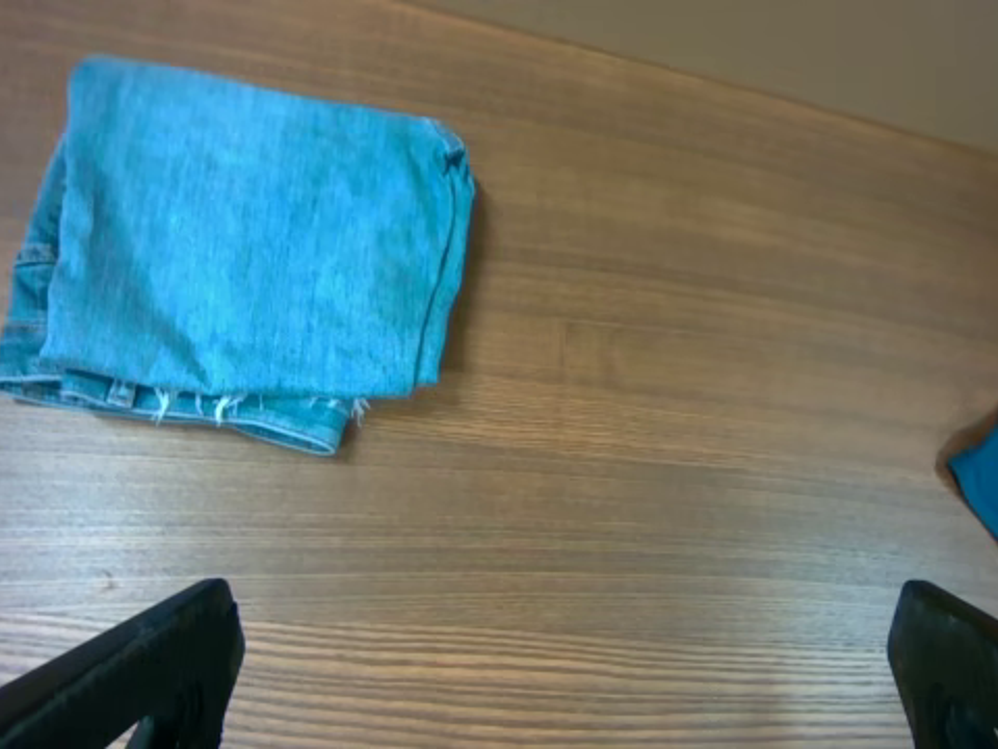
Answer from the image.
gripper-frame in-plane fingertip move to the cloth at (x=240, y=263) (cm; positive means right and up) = [-20.6, -4.8]
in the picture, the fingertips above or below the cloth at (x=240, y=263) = below
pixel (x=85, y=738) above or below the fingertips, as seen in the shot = below
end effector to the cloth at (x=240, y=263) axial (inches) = 13.2
